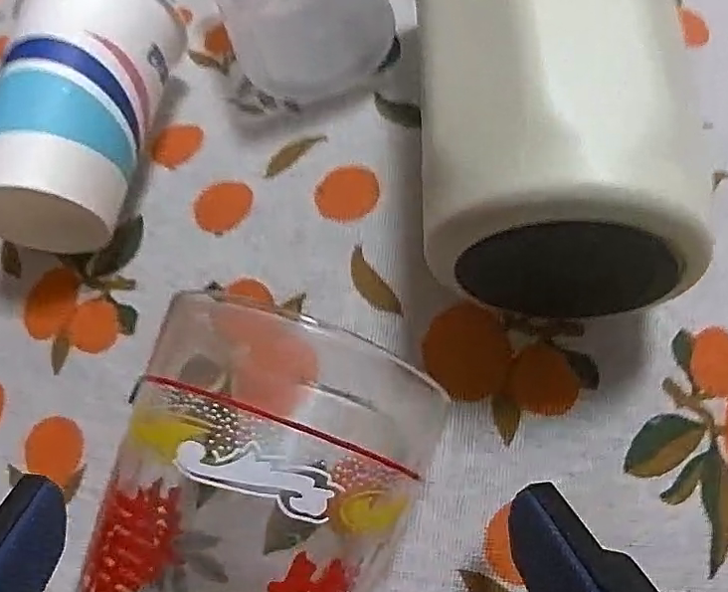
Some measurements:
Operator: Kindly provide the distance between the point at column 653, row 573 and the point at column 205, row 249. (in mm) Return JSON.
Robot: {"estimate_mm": 164}
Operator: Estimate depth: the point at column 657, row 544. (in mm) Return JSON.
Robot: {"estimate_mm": 135}
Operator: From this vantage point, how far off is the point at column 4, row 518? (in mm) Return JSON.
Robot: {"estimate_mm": 85}
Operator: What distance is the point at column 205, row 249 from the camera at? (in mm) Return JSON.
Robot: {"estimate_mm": 192}
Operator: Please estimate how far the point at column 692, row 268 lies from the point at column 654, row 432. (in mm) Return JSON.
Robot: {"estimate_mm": 49}
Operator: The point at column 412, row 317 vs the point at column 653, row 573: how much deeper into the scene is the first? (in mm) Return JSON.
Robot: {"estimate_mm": 41}
